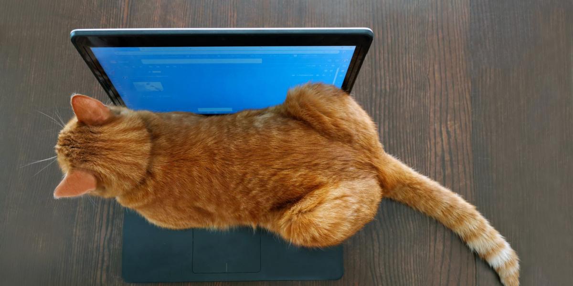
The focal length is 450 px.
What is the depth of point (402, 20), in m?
0.812
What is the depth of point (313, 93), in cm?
63.3
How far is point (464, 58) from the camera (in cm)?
80.6
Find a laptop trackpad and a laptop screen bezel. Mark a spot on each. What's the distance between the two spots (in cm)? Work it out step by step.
Laptop trackpad: pixel (226, 251), depth ≈ 71.8 cm
Laptop screen bezel: pixel (217, 39), depth ≈ 48.4 cm
Difference in the image plane ≈ 28.8 cm
Depth difference = 71.8 − 48.4 = 23.4 cm
Total distance = √(difference in the image plane² + depth difference²) = √(28.8² + 23.4²) = 37.1 cm
